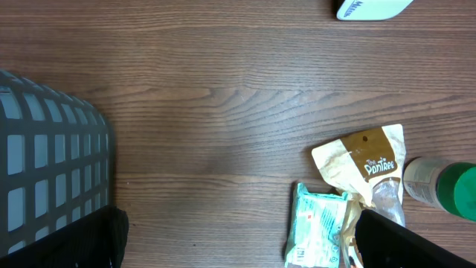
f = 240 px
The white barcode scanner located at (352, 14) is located 343 mm from the end effector's fingertips.
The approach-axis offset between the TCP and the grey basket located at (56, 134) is 106 mm.
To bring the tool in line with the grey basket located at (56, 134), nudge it left.
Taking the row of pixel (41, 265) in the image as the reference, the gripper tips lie above it.
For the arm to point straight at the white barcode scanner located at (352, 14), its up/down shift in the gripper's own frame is 76 mm up.
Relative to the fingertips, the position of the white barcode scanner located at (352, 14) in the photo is higher.
